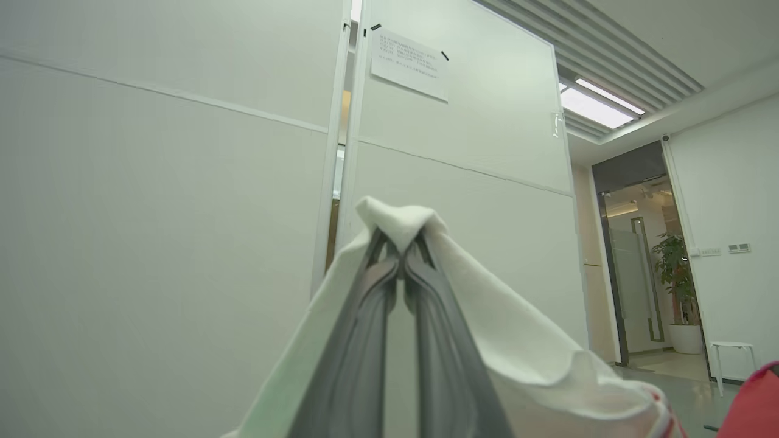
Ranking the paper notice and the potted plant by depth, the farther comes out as the potted plant.
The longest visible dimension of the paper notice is 1 foot.
